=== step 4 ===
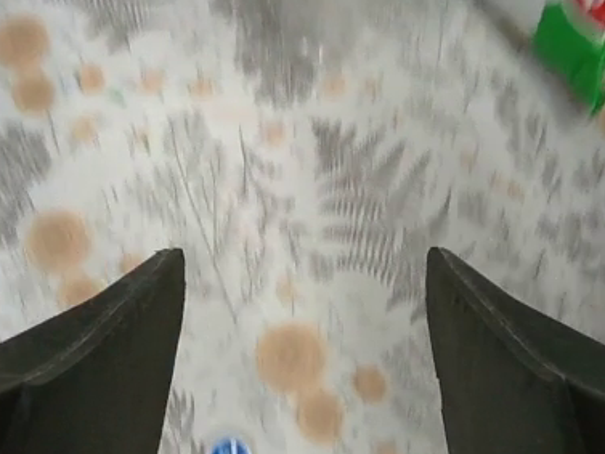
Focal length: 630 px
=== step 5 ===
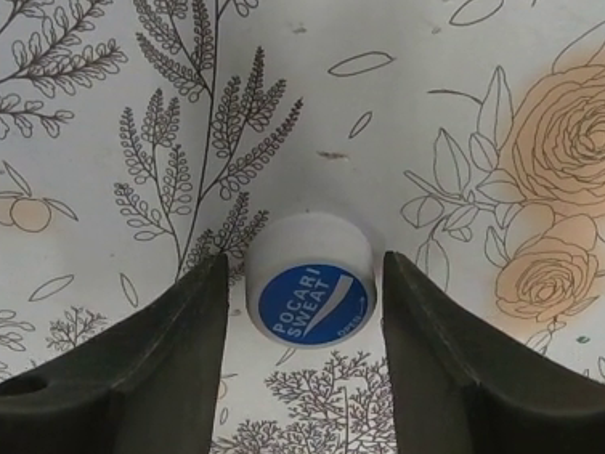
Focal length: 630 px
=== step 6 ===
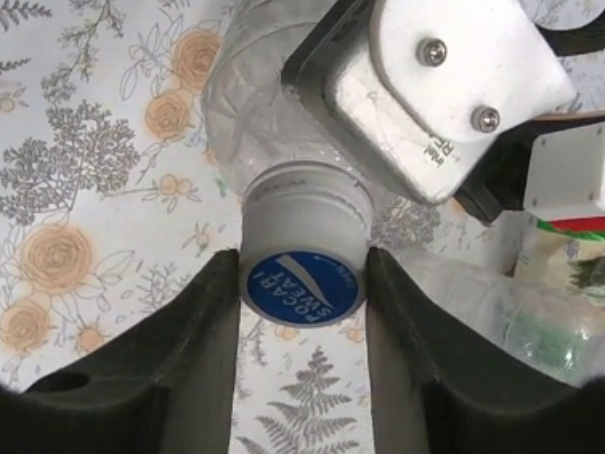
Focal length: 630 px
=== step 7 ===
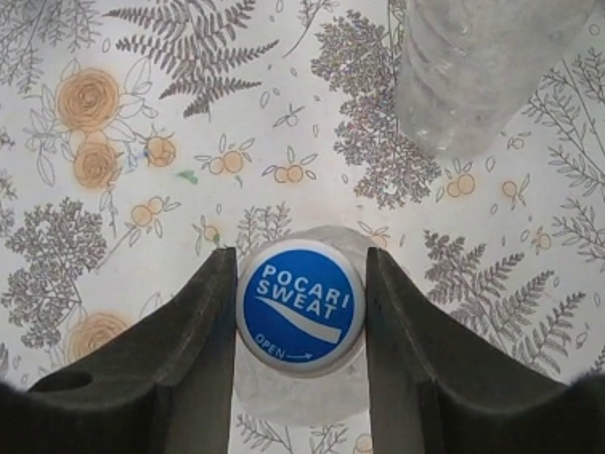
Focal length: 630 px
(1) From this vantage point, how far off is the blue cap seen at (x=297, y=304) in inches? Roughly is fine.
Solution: About 5 inches
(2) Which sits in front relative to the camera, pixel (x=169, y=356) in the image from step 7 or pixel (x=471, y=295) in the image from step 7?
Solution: Pixel (x=169, y=356) in the image from step 7
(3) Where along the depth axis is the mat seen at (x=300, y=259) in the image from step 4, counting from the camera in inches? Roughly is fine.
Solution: About 16 inches
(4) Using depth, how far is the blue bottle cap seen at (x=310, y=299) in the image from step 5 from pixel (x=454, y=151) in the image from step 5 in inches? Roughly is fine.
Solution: About 2 inches
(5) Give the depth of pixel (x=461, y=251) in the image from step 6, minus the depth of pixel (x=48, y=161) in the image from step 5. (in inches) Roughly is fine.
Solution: 15 inches
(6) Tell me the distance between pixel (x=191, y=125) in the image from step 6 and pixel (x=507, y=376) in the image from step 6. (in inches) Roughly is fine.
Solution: About 13 inches
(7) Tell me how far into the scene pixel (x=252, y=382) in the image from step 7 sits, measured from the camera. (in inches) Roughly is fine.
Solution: About 14 inches
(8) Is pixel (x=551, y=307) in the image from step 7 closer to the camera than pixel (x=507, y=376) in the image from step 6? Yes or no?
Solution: No
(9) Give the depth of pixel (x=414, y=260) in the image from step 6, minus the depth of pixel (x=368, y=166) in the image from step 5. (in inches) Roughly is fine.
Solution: 12 inches
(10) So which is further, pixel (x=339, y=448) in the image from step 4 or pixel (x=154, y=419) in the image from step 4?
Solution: Pixel (x=339, y=448) in the image from step 4
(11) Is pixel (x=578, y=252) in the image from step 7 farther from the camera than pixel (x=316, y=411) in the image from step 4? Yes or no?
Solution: No
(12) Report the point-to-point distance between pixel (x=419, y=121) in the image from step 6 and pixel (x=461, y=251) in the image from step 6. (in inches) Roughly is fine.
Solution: About 16 inches
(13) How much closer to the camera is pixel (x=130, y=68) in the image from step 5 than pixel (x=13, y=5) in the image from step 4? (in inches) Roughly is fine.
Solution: 12 inches
